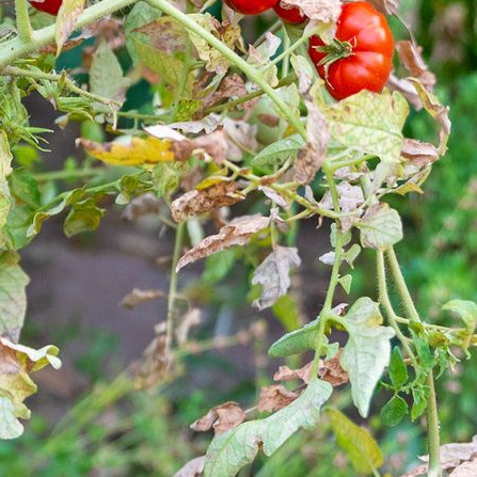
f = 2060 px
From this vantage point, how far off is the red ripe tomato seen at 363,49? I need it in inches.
Looks like 46.3 in.
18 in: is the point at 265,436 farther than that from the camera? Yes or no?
yes
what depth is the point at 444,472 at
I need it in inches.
The point at 444,472 sits about 45.1 in away.
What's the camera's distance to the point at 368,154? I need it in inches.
That's 44.6 in.
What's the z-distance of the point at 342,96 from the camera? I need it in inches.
Depth: 46.5 in.
